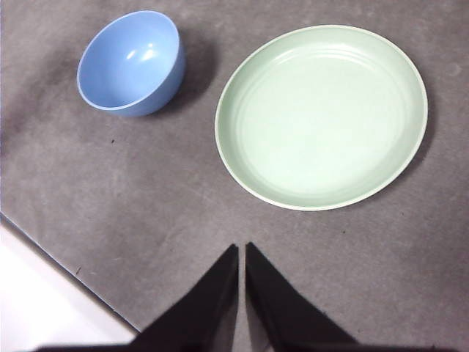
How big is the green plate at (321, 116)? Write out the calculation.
Actual size ≈ 19.8 cm
Edge pixels: (215, 118), (427, 118)
Size in the image = 427 − 215 = 212 px
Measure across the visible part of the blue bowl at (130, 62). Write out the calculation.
Actual size ≈ 13.1 cm
Edge pixels: (78, 63), (185, 63)
Size in the image = 185 − 78 = 107 px
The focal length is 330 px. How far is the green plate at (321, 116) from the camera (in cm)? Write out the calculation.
Distance from the camera = focal length × actual size ÷ size in the image = 330 × 19.8 ÷ 212 = 30.8 cm
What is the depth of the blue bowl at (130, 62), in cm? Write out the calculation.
Distance from the camera = focal length × actual size ÷ size in the image = 330 × 13.1 ÷ 107 = 40.4 cm
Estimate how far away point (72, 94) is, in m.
0.47
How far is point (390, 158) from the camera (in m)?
0.30
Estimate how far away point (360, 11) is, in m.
0.37
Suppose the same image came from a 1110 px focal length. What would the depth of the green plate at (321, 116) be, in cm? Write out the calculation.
Distance from the camera = focal length × actual size ÷ size in the image = 1110 × 19.8 ÷ 212 = 103.7 cm
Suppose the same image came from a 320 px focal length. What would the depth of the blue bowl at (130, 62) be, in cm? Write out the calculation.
Distance from the camera = focal length × actual size ÷ size in the image = 320 × 13.1 ÷ 107 = 39.2 cm
